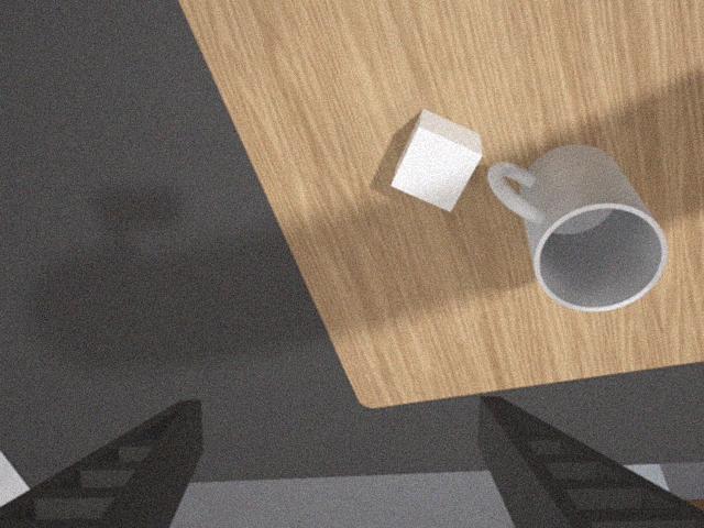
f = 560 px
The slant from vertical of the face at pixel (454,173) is 90 deg.
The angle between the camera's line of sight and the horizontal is 58 deg.
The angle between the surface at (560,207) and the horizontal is 90 deg.
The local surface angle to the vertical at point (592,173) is 0 deg.
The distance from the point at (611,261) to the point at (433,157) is 14.1 centimeters.
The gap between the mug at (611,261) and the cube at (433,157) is 0.9 centimeters.
